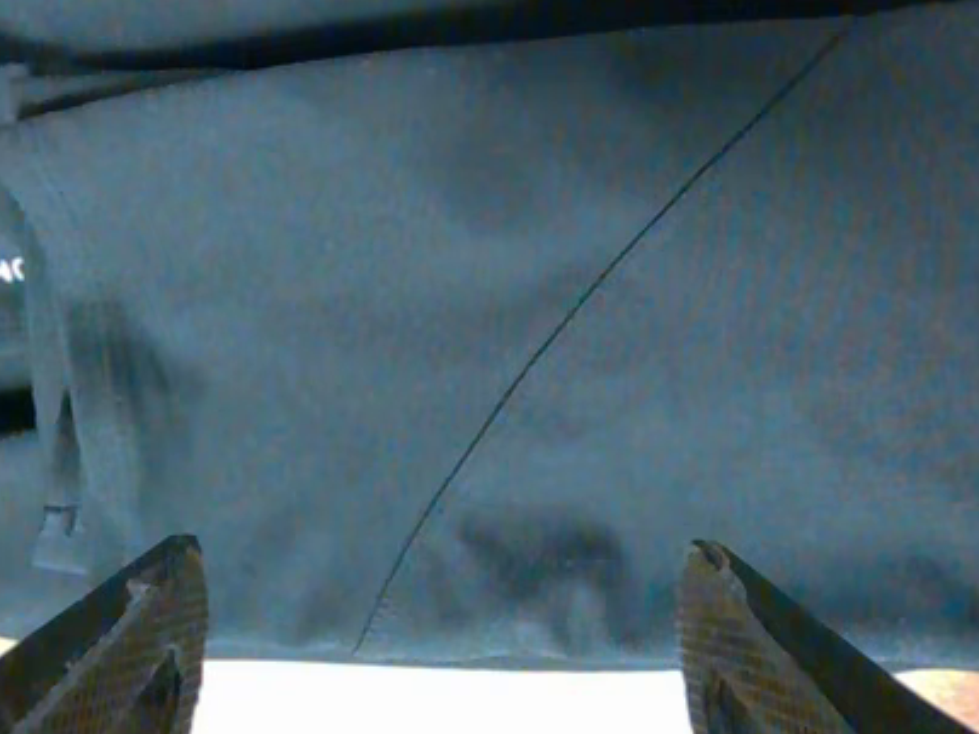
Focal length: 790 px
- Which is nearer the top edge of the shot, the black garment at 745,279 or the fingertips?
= the black garment at 745,279
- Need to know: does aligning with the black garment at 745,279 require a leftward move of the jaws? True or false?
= false
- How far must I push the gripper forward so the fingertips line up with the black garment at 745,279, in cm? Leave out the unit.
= 9.6
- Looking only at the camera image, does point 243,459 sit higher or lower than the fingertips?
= higher
